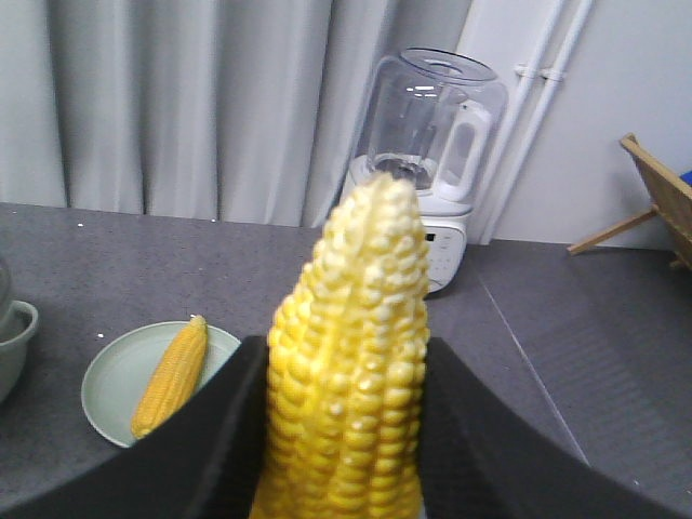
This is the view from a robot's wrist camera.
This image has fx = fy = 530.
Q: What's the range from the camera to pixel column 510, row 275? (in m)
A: 1.000
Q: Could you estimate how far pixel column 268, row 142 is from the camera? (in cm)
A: 92.1
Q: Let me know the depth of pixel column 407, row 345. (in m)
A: 0.107
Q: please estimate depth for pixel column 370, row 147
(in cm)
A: 89.9
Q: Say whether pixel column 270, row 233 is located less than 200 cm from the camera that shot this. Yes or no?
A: yes
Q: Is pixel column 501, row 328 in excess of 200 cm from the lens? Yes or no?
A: no
